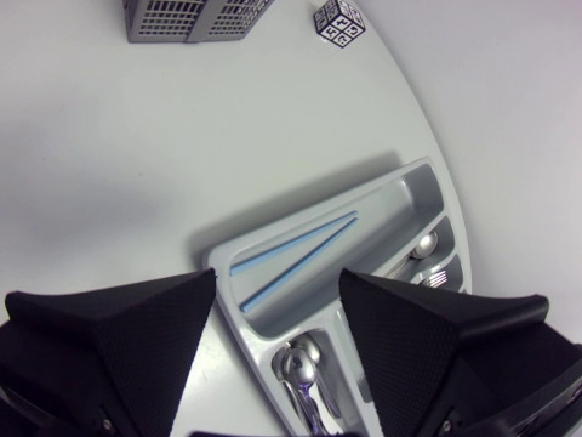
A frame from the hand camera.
**Question:** Does the spot at pixel (182, 339) lie farther from the camera than the spot at pixel (323, 230)?
a) Yes
b) No
**Answer:** b

**Question:** I'd like the distance from the camera to the spot at pixel (383, 86).
a) 834 millimetres
b) 468 millimetres
**Answer:** b

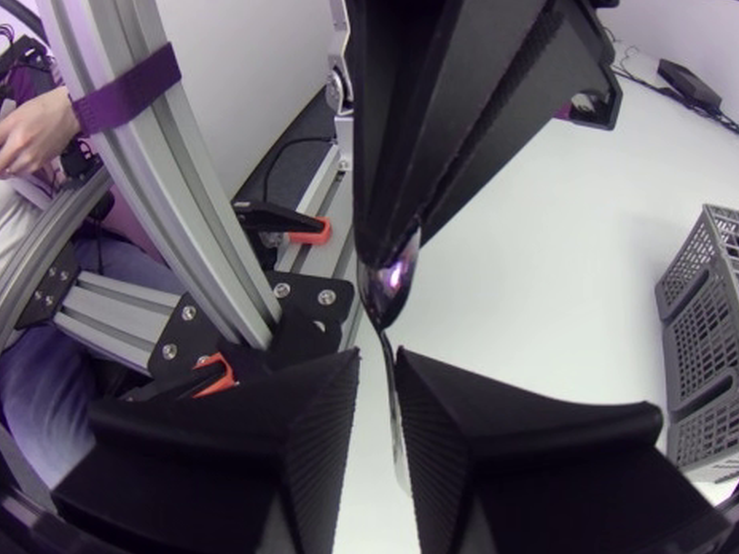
**Question:** Does the spot at pixel (563, 169) lie farther from the camera than the spot at pixel (289, 260)?
a) Yes
b) No
**Answer:** a

**Question:** I'd like the distance from the camera to the spot at pixel (304, 384).
a) 16 millimetres
b) 143 millimetres
c) 68 millimetres
d) 33 millimetres
**Answer:** c

